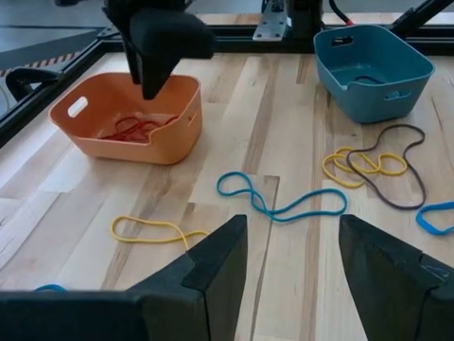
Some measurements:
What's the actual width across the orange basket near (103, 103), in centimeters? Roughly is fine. 16cm
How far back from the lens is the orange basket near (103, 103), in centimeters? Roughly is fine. 39cm
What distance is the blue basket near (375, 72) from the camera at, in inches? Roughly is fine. 17in
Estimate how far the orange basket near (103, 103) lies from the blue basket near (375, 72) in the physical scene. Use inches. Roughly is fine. 15in
